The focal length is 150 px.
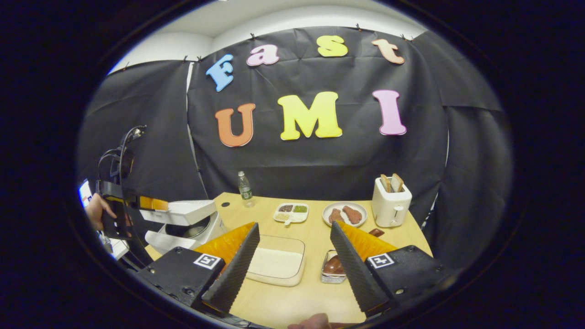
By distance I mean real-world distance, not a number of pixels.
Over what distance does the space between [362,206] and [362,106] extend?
60.3cm

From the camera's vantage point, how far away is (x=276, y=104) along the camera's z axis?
82.2cm

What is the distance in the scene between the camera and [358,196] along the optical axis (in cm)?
80.5

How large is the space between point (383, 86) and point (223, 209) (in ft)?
4.16

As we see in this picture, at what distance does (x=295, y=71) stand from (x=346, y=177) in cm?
81.0

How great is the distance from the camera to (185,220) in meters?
0.27

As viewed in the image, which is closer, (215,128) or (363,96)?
(363,96)

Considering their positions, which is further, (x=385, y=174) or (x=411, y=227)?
(x=385, y=174)

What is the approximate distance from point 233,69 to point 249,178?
0.91 meters

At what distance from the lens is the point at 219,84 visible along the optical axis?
0.79 meters

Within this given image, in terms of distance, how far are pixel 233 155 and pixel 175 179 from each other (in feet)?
1.84

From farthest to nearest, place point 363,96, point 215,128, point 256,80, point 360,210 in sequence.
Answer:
point 215,128 > point 256,80 > point 363,96 > point 360,210

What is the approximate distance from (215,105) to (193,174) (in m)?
0.60

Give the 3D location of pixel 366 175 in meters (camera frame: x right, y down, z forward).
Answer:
(0.413, 0.049, 0.766)

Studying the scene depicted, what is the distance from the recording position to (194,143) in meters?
0.95

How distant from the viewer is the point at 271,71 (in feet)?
2.50

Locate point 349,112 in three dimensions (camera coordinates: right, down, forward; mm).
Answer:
(307, -350, 726)

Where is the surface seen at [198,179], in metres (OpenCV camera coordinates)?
(-0.761, 0.109, 0.981)

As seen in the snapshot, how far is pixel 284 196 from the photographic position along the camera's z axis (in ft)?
3.05

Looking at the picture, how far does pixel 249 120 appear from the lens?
86.9cm

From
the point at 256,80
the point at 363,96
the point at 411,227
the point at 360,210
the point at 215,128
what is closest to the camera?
the point at 411,227

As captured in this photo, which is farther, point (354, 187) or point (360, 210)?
point (354, 187)

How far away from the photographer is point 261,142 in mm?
896
